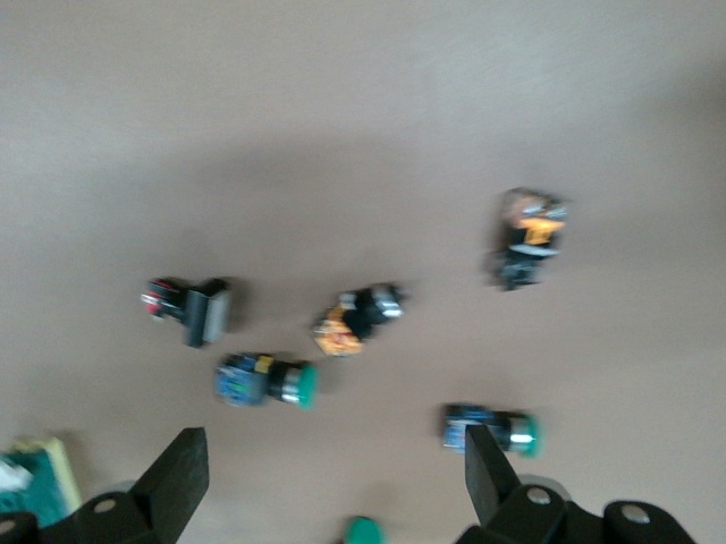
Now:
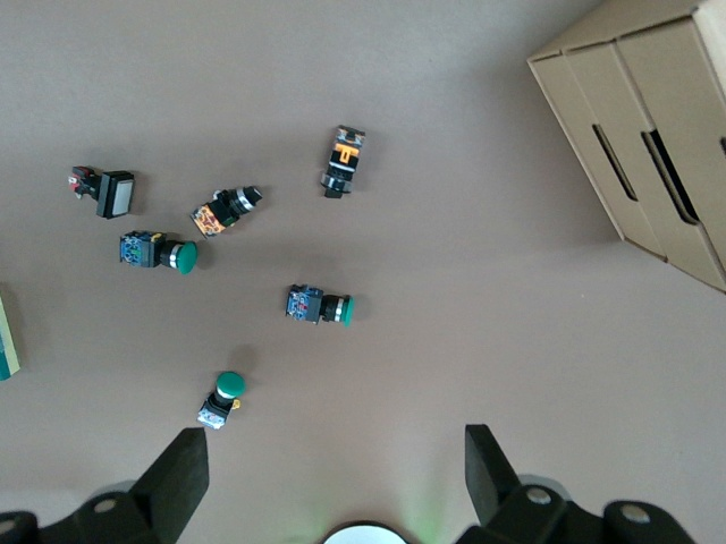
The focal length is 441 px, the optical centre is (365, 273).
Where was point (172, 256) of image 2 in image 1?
[287, 387]
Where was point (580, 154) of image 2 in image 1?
out of view
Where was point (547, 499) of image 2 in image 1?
on the gripper
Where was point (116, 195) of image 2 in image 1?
[208, 315]
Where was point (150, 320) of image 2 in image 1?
[255, 462]
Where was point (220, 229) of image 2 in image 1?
[352, 347]
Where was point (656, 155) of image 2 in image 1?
out of view
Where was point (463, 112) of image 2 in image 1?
[698, 149]
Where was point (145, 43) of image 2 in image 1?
[239, 105]
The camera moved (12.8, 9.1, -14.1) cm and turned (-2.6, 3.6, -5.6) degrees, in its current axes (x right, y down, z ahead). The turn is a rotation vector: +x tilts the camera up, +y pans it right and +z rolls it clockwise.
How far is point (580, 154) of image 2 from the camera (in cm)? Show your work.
Match in image 1: out of view, so can't triangulate
Estimated depth ≈ 48.0 cm
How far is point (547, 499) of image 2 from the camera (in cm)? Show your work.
Match in image 1: it moves with the camera, so can't triangulate
Estimated depth ≈ 10.2 cm
